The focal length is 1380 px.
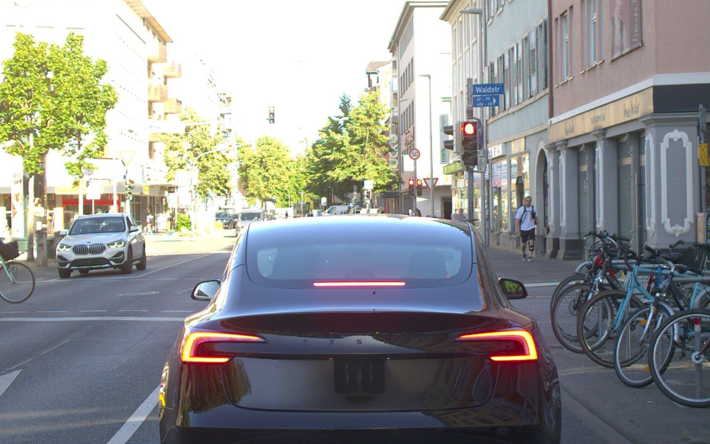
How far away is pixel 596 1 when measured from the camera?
35.0 metres

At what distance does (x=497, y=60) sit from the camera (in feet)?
185

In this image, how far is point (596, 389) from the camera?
445 inches

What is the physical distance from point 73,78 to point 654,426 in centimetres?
3718

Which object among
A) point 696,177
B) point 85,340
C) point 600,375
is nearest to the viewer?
point 600,375

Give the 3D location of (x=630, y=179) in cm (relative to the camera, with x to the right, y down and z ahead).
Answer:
(644, -100, 3229)

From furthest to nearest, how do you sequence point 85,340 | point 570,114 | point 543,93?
point 543,93 > point 570,114 > point 85,340

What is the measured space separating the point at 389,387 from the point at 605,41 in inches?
1162

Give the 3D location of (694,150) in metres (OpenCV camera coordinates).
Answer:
(6.62, -1.39, 27.00)

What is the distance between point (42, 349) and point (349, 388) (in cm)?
996

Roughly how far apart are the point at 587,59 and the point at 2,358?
80.0 ft

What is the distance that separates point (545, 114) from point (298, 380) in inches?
1504

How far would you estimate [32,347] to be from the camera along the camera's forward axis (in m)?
15.4

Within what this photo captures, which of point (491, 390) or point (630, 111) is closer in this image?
point (491, 390)

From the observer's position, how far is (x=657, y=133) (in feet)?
91.8

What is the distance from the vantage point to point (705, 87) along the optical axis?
26.9 meters

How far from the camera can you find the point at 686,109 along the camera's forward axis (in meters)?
27.1

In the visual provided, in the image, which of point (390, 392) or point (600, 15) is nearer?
point (390, 392)

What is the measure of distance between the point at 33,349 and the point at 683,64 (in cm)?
1625

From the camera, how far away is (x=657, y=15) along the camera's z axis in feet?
92.4

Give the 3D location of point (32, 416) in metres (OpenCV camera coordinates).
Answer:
(-2.38, 1.42, 10.17)

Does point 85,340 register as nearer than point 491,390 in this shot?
No

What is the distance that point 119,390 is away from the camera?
1151 cm
